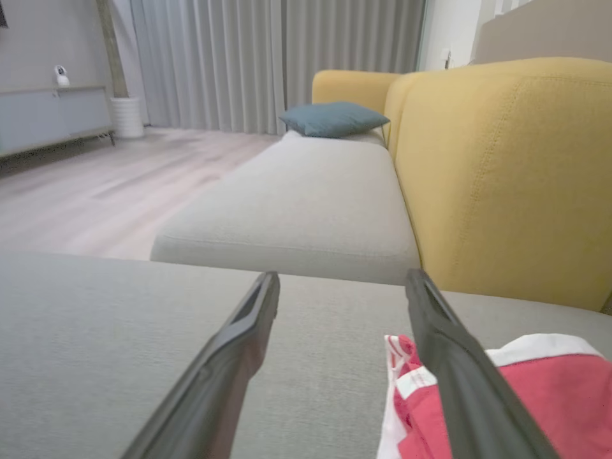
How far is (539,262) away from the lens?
465 millimetres

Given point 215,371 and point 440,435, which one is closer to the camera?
point 215,371

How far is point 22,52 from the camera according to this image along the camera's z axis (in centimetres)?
252.0

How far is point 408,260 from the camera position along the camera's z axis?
606 mm

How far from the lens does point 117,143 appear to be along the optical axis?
3.177 metres

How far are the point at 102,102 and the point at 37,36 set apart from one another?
613 mm

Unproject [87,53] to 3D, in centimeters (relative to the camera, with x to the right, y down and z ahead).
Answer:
(-197.0, -158.7, 308.5)

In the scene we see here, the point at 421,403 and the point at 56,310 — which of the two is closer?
the point at 421,403

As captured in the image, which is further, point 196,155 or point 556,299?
point 196,155

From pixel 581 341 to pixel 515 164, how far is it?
0.971 ft

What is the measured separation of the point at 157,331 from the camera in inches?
13.25

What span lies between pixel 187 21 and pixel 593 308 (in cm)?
422.9

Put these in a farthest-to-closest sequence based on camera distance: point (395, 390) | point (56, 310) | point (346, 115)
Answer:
point (346, 115) → point (56, 310) → point (395, 390)

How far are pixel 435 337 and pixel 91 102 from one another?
3.369 m

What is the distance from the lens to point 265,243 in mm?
621

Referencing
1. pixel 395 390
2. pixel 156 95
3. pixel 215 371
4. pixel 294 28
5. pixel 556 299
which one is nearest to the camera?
pixel 215 371

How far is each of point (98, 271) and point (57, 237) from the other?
1.181 metres

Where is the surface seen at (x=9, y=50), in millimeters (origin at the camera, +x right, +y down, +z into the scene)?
(-2123, -1283, 2428)

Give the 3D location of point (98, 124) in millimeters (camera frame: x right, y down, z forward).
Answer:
(-1729, -872, 2836)

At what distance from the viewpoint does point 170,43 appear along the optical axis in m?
3.684

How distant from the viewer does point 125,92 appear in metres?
3.352

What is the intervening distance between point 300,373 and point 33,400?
22.4cm

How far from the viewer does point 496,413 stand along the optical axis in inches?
2.12
